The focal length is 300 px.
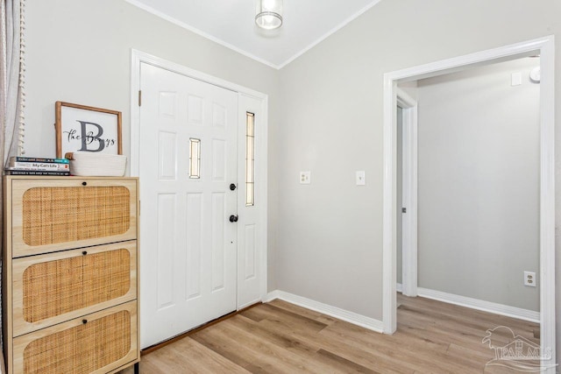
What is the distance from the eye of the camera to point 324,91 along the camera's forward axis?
2871 millimetres

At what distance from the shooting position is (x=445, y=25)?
2217mm

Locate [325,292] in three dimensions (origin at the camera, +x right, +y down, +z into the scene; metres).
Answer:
(0.42, 1.00, 2.86)

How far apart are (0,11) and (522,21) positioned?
9.65 ft

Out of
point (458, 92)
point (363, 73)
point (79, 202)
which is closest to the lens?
point (79, 202)

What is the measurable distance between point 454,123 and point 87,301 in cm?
344

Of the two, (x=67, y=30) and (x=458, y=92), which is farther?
(x=458, y=92)

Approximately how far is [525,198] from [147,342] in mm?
3356

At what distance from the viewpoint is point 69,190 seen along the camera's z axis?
154 cm

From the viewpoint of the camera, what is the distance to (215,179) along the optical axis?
261 centimetres

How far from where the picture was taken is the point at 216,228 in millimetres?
2629

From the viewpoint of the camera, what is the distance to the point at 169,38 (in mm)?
2275

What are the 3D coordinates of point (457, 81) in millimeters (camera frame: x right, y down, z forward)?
(1799, -1072, 3090)

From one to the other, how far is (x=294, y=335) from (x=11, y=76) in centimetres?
244

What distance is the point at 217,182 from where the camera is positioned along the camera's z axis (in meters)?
2.63

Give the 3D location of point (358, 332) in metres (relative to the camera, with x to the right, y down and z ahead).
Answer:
(0.63, 1.18, 2.47)

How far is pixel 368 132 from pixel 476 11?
1.07 metres

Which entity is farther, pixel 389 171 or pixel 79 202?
pixel 389 171

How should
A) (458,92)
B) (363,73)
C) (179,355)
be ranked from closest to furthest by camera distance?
(179,355) → (363,73) → (458,92)

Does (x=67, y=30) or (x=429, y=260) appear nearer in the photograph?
(x=67, y=30)

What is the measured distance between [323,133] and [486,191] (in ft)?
5.49

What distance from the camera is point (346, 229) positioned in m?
2.71

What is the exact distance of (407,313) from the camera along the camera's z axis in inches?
112
